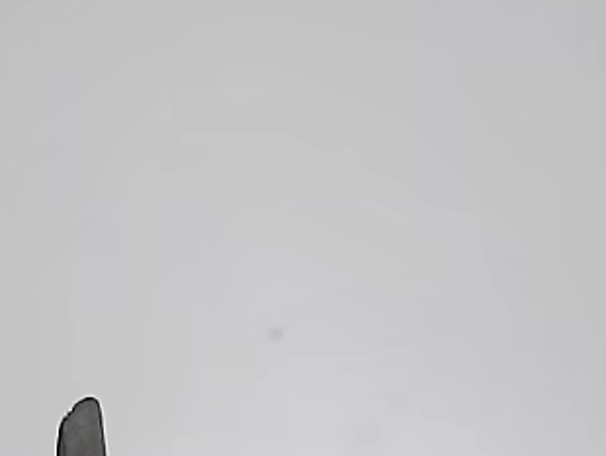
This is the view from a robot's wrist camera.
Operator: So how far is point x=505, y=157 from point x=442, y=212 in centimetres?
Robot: 2.2cm
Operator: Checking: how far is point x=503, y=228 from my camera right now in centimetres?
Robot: 31.9cm
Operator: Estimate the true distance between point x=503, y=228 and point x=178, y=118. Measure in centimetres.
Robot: 8.5cm
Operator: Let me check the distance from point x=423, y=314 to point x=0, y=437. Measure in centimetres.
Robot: 10.1cm
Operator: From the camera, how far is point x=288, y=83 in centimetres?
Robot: 34.2cm
